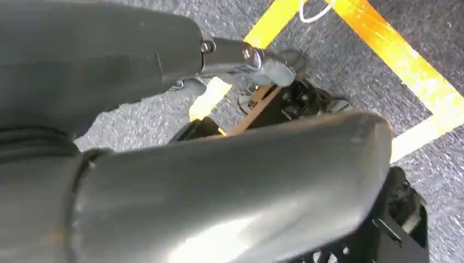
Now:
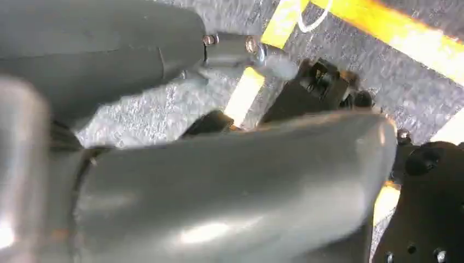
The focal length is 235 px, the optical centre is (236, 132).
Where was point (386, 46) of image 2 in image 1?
[373, 54]
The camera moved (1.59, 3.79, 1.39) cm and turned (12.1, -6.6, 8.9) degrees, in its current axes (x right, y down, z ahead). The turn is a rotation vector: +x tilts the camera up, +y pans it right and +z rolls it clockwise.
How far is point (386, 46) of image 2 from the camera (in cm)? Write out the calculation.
In image 1: (373, 54)
Lens distortion: small
Corrected for the turn = (373, 54) rotated by (-12.1, 6.6, -8.9) degrees = (392, 80)
Parallax in y = 80 - 46 = 34 px
Pixels from centre = 80 - 132 = -52 px
Depth = (focal length × move down - pixels from centre × move ahead) / parallax = (235 × 3.79 - (-52) × 1.39) / 34 = (890.65 - (-72.28)) / 34 = 962.93 / 34 = 28.3 cm
